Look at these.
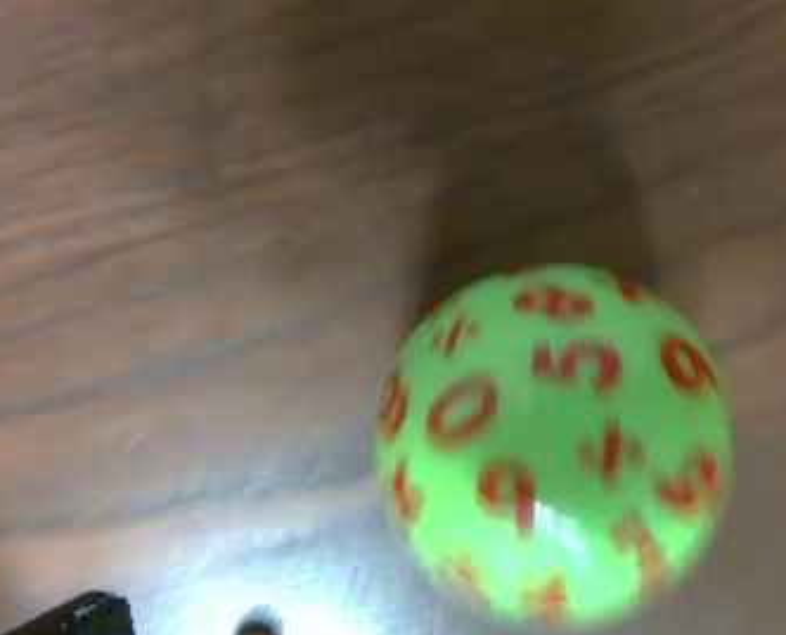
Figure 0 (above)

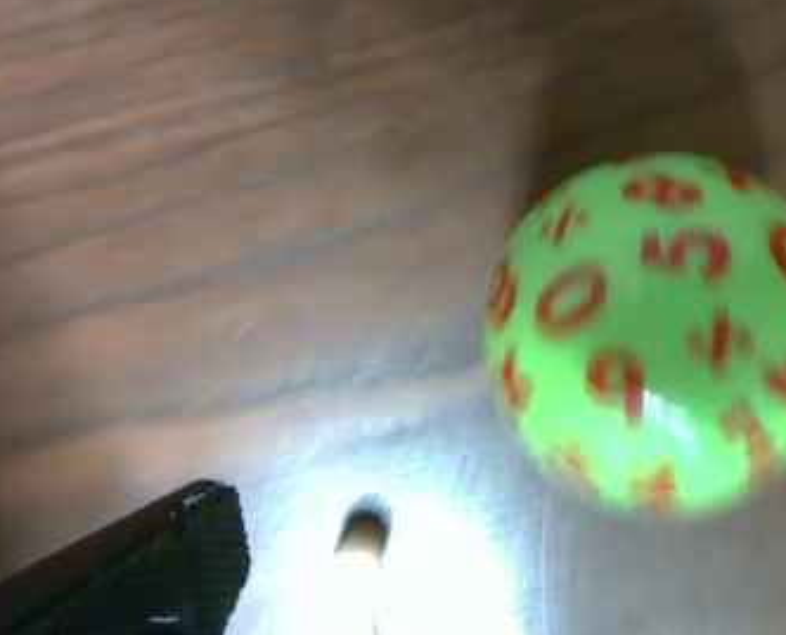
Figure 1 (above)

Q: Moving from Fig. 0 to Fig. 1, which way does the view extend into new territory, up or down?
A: down
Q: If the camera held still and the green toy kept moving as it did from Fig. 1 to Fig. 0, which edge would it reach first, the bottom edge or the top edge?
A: the bottom edge
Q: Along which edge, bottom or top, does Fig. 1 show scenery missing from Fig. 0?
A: bottom
